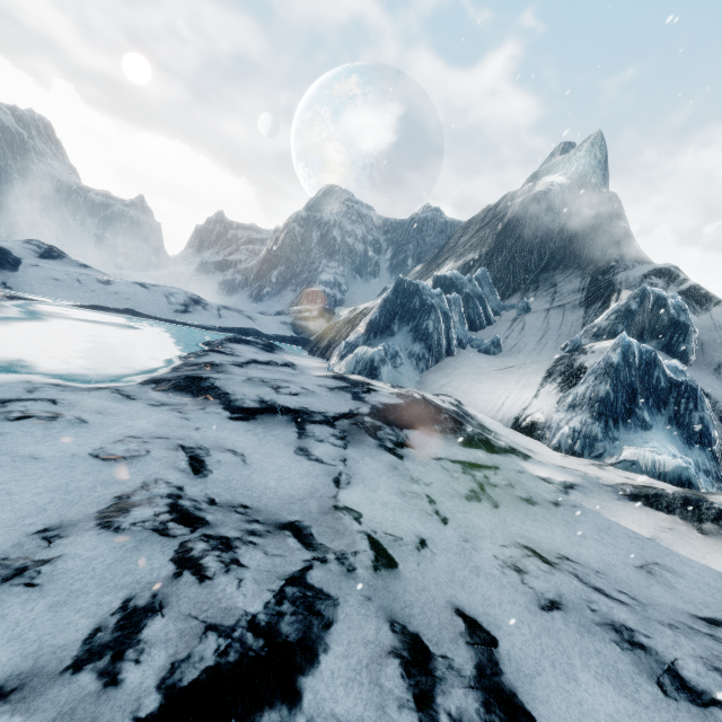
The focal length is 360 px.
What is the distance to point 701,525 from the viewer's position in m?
8.87

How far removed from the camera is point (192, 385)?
1123 centimetres

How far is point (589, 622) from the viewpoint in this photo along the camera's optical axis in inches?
193

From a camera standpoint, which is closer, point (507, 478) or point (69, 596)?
point (69, 596)

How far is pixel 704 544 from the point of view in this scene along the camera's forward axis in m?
8.19

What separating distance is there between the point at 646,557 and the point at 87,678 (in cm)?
918

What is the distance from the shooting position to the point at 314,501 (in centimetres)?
616

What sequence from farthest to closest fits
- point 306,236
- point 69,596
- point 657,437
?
point 306,236 > point 657,437 > point 69,596

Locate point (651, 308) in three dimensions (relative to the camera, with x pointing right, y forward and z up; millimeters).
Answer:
(18973, 23578, 3426)

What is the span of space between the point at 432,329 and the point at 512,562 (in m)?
19.7

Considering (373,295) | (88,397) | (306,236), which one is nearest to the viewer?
(88,397)

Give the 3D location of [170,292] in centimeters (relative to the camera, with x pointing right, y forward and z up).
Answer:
(-1984, 3769, 713)

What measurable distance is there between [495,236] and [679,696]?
41337mm

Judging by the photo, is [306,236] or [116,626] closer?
[116,626]

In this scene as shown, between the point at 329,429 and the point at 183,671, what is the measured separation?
23.2ft

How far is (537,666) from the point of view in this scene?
4.09 m

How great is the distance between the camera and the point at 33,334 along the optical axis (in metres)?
16.2

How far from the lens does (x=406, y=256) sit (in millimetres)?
72500

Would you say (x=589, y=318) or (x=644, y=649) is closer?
(x=644, y=649)

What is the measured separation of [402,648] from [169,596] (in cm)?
227

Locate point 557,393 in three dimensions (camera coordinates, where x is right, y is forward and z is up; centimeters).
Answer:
(1028, 1886, -168)

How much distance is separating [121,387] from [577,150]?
58.3 meters

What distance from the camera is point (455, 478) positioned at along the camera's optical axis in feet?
28.6
